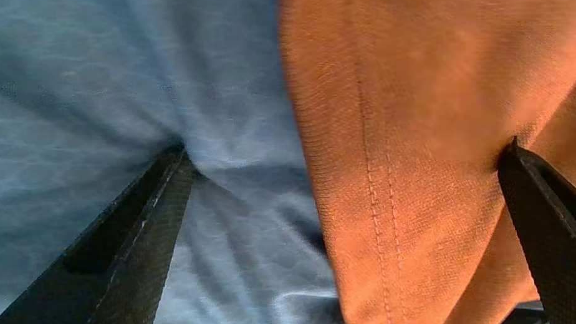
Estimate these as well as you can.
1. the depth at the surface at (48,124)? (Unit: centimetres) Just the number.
10.9
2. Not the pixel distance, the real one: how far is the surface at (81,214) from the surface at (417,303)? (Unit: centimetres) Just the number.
11.9
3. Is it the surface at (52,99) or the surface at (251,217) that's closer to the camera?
surface at (52,99)
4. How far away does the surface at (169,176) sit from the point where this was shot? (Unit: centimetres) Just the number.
10.7
